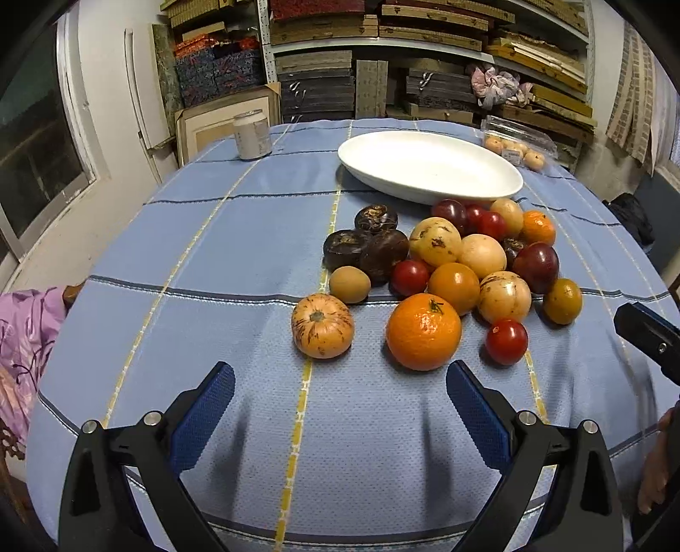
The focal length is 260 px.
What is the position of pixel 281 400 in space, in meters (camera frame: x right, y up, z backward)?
(-0.037, -0.068, -0.148)

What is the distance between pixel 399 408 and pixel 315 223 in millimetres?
196

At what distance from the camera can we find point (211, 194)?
0.336m

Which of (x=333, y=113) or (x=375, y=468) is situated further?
(x=333, y=113)

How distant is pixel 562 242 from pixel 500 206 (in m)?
0.124

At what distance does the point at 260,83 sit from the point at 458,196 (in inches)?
56.62

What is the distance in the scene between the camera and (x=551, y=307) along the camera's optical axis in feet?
0.524

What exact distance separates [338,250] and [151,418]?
0.170 meters

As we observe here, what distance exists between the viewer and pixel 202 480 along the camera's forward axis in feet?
0.357

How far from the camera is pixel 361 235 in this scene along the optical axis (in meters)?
0.213

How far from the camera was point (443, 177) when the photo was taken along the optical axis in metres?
0.321

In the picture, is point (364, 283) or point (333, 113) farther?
point (333, 113)

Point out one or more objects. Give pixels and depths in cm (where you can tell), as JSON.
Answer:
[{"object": "blue tablecloth", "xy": [213, 263], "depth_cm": 23.4}, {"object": "tin can", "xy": [252, 134], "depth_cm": 38.3}, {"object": "purple cloth", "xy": [26, 331]}, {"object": "red tomato", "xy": [507, 342], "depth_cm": 13.6}, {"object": "empty white oval dish", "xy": [429, 165], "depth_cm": 35.1}, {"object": "striped yellow fruit", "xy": [322, 325], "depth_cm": 14.9}]

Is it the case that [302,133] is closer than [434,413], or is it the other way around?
[434,413]

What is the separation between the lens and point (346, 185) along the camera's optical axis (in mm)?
318

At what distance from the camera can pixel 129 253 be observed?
9.83 inches

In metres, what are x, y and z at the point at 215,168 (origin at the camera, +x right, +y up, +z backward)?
(-0.234, 0.225, -0.409)

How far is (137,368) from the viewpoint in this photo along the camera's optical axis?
15.8 centimetres
